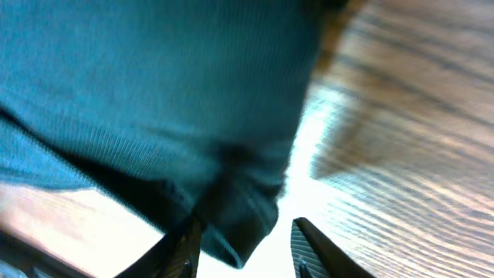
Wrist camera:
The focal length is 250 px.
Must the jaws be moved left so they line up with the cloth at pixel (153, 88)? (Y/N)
Y
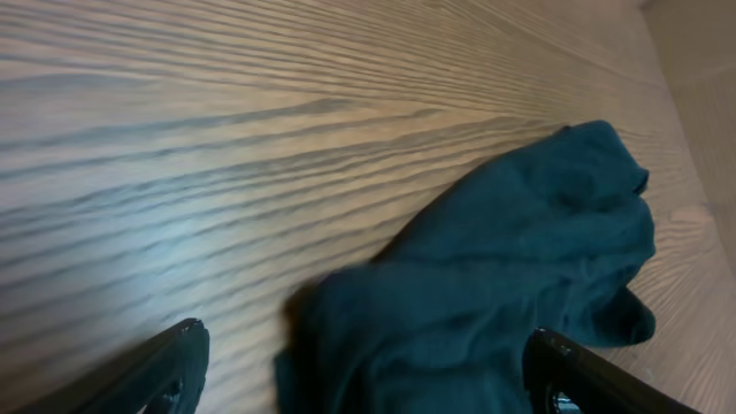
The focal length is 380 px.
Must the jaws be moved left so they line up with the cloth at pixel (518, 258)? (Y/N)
N
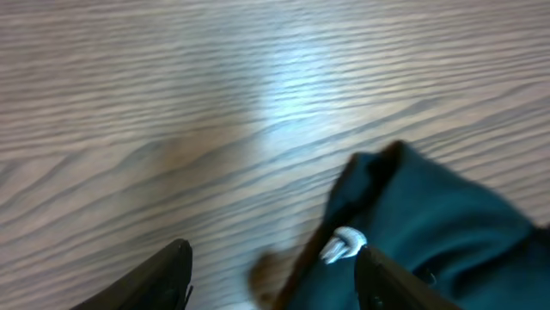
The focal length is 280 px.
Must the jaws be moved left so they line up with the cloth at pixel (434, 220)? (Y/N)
N
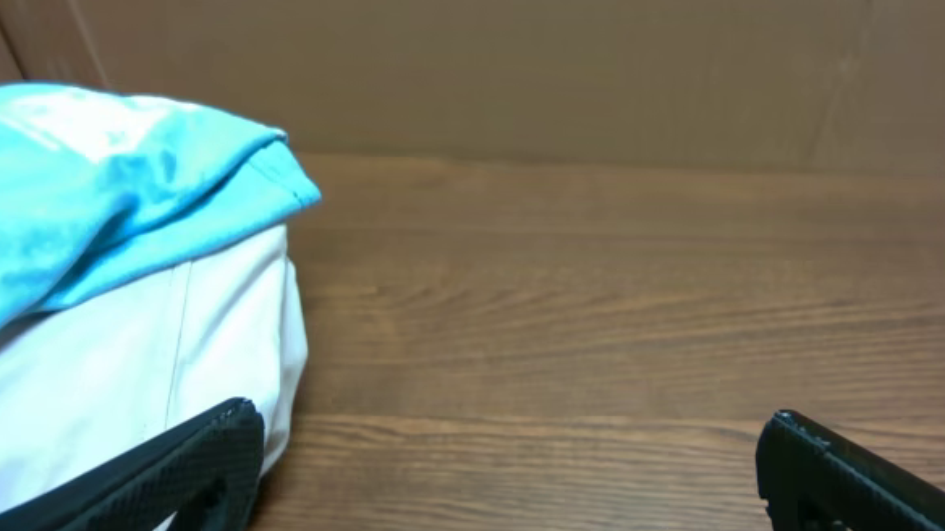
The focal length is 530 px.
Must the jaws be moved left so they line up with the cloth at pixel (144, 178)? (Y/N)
Y
